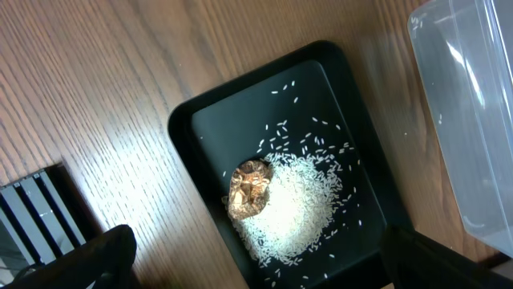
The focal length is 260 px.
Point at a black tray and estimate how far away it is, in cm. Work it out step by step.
Pixel: (218, 121)
Opposite edges: (216, 225), (381, 149)
Span in the image = √((381 − 216)² + (225 − 149)²) = 182 px
Physical span ≈ 19.4 cm
Depth = focal length × physical span / span in the image = 260 × 19.4 / 182 = 27.7 cm
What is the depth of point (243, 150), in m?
0.290
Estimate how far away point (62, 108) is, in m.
0.269
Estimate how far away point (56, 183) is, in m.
0.265
